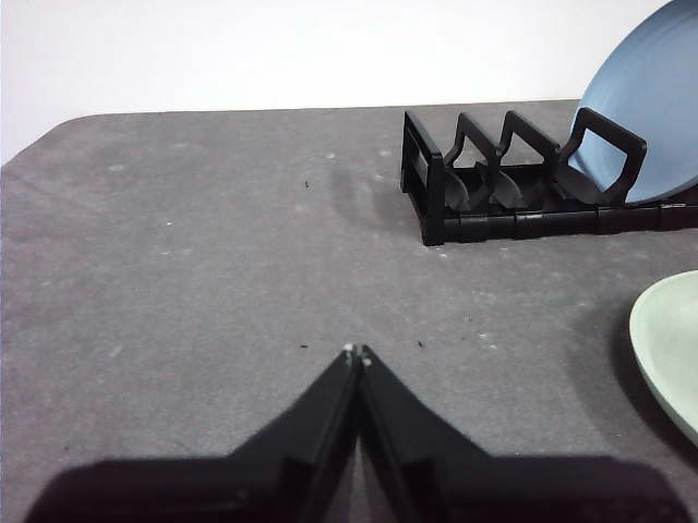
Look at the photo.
Comparing how far the spot at pixel 281,301 and the spot at pixel 17,459 are from the camera, the farther is the spot at pixel 281,301.
The spot at pixel 55,356 appears at a camera distance of 11.8 inches.
The distance between the lens and the spot at pixel 239,344 is 12.2 inches.
The additional distance from the camera to the spot at pixel 356,117, beyond the spot at pixel 16,379, is 16.7 inches.
Taking depth into account, the spot at pixel 16,379 and the spot at pixel 17,459 are 2.4 inches apart.
Taking depth into account, the spot at pixel 281,301 and the spot at pixel 55,356 are 5.5 inches apart.
